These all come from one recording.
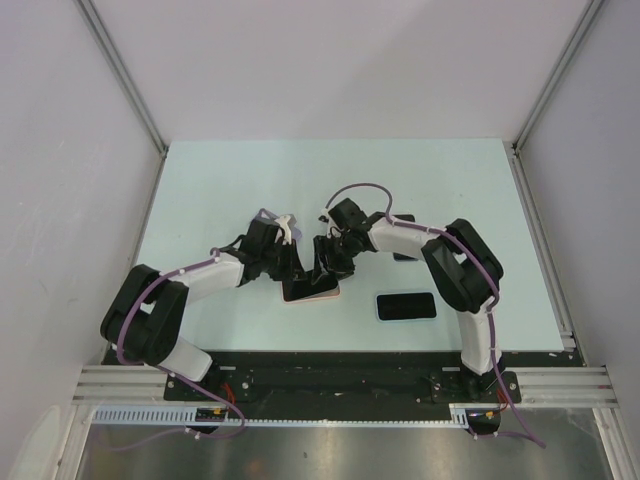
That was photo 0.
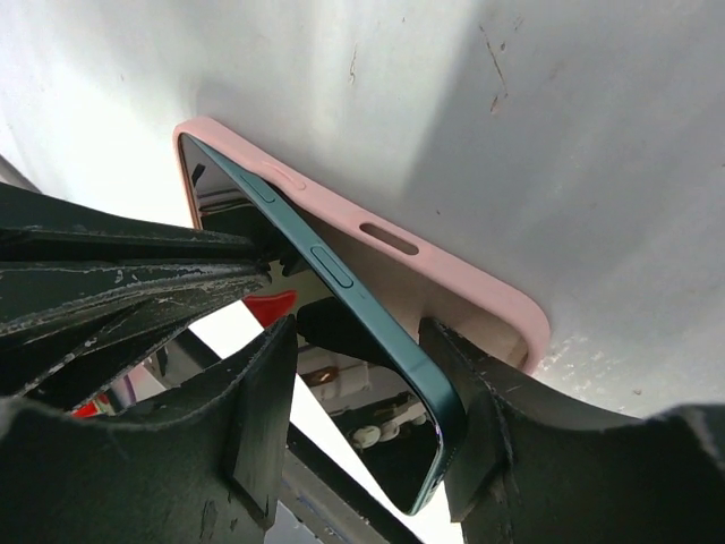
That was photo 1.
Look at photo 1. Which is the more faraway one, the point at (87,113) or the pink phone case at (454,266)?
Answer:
the point at (87,113)
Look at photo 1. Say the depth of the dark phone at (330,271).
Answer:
approximately 0.119 m
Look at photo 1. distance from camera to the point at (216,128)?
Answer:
approximately 0.148 m
